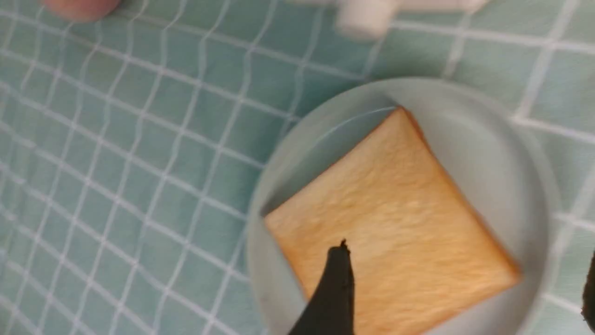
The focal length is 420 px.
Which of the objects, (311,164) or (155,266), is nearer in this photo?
(311,164)

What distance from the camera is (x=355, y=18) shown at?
22.9 cm

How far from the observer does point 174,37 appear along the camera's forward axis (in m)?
0.37

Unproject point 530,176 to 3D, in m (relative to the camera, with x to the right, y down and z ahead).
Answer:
(0.120, 0.000, 0.227)

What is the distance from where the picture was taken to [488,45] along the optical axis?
24.5 cm

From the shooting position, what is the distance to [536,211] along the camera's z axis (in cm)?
22.5

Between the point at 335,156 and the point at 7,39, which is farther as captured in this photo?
the point at 7,39

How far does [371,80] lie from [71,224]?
334 mm

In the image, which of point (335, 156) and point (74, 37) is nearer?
point (335, 156)

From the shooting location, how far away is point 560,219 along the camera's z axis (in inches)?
8.90

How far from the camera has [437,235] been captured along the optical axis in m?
0.23

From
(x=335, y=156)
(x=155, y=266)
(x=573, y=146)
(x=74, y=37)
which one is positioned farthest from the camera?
(x=74, y=37)

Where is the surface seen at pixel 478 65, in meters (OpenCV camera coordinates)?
(0.101, -0.064, 0.248)

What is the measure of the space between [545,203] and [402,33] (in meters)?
0.13

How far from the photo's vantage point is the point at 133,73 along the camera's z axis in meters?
0.40

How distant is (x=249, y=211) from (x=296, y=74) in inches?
4.18

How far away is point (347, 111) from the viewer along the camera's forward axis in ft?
0.93

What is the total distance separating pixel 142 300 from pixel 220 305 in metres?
0.09

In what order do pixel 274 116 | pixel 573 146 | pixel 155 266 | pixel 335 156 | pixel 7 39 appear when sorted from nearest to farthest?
1. pixel 573 146
2. pixel 335 156
3. pixel 274 116
4. pixel 155 266
5. pixel 7 39

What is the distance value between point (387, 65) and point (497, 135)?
8.2cm

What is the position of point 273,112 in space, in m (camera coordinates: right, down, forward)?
(-0.025, -0.047, 0.318)

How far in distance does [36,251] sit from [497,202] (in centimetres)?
45.2

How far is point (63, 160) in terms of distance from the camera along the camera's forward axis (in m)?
0.44
